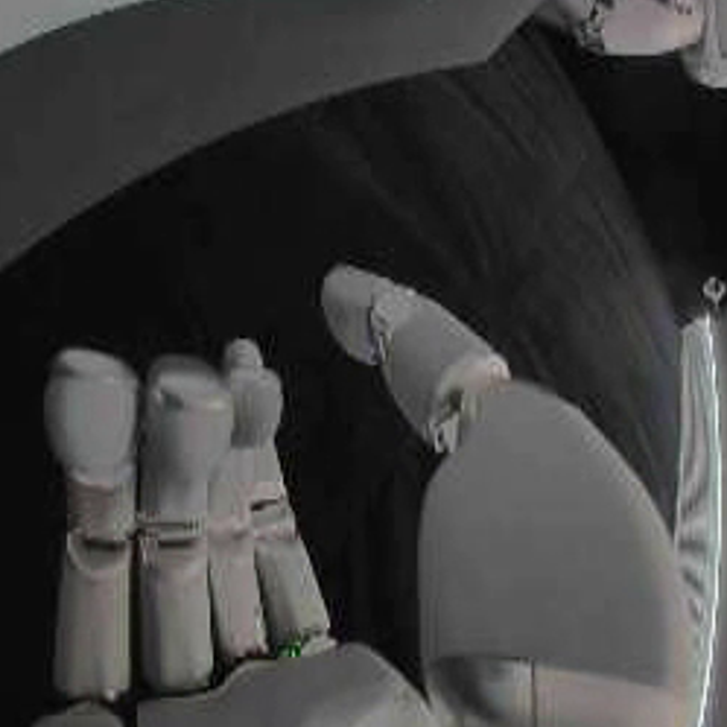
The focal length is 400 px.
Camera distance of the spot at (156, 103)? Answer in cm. 21.9 cm
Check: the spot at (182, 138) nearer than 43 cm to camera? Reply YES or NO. YES
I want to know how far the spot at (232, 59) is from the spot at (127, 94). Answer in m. 0.084 m
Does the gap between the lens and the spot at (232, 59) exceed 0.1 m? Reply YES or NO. YES
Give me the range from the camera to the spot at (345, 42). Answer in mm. 336 mm
